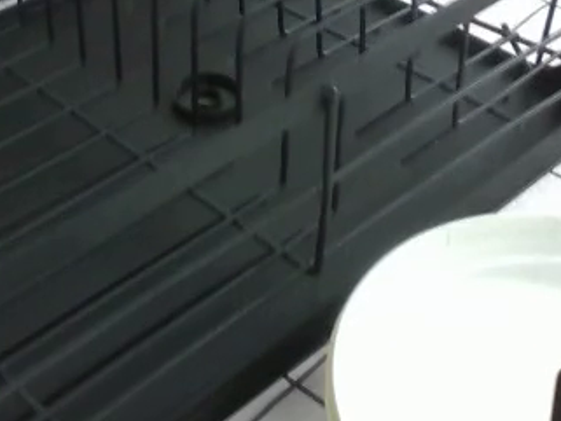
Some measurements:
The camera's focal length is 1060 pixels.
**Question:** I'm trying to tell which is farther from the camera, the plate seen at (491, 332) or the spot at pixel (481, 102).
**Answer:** the spot at pixel (481, 102)

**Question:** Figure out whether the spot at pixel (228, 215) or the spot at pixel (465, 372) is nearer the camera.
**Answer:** the spot at pixel (465, 372)

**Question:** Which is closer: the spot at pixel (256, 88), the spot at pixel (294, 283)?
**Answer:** the spot at pixel (294, 283)

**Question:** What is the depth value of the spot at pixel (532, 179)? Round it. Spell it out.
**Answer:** fifty centimetres

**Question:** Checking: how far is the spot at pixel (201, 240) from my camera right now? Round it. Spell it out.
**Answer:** forty-five centimetres

